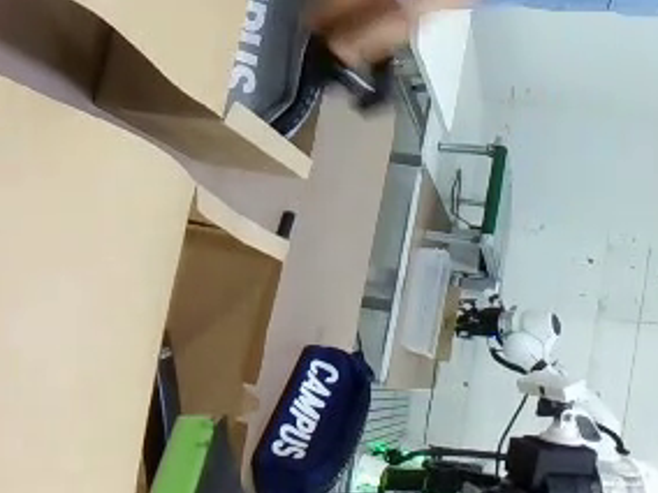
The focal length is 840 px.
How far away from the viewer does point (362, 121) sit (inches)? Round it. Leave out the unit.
43
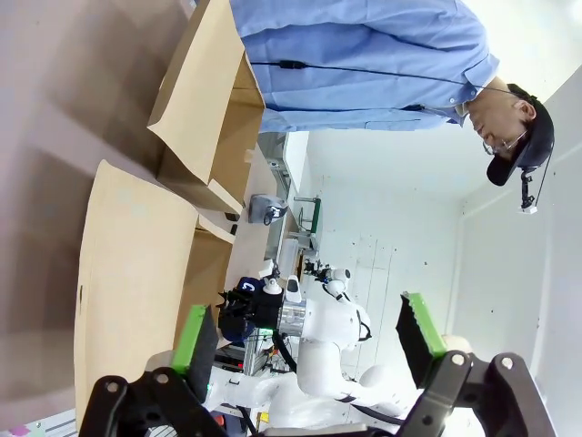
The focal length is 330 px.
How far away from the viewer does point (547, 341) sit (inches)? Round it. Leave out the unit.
72
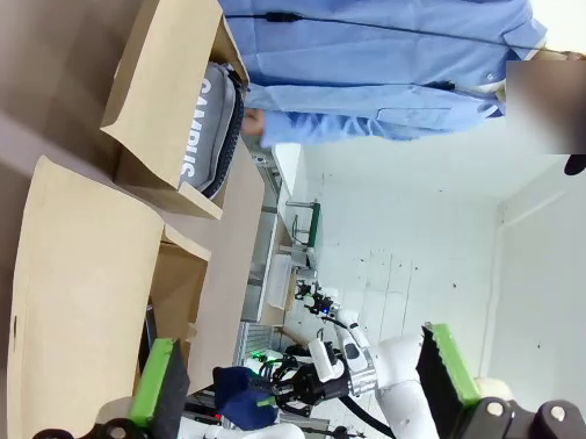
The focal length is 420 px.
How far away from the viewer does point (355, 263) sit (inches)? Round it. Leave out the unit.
143
